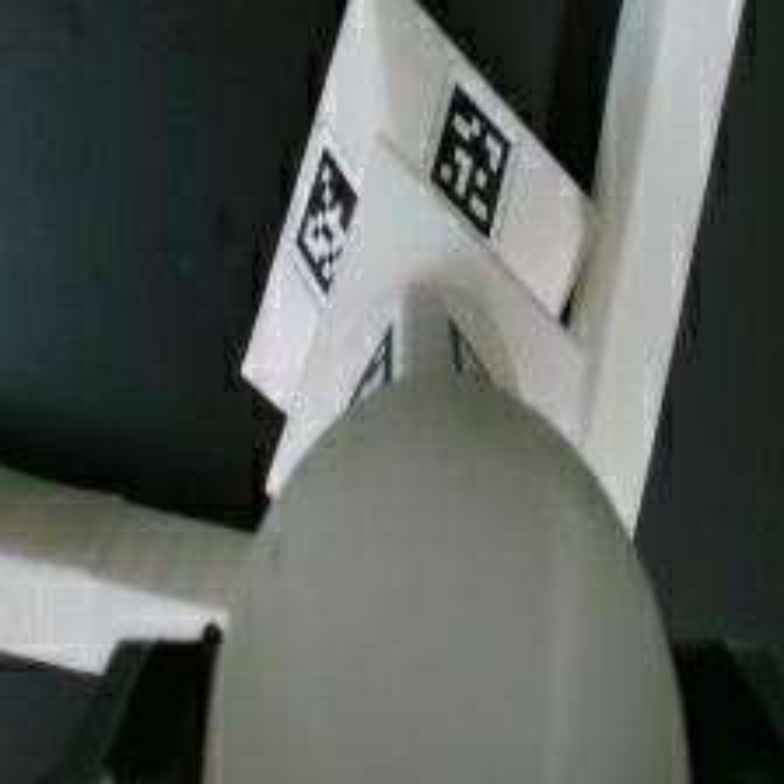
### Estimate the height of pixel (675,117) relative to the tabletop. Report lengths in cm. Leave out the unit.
3.1

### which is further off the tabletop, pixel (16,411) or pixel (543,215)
pixel (543,215)

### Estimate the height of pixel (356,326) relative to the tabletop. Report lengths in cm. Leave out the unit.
5.8

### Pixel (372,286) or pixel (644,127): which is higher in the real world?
pixel (372,286)

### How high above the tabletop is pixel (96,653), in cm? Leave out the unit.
3.1

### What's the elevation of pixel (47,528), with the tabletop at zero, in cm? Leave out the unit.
1.7

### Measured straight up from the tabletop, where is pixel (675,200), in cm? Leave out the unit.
3.1

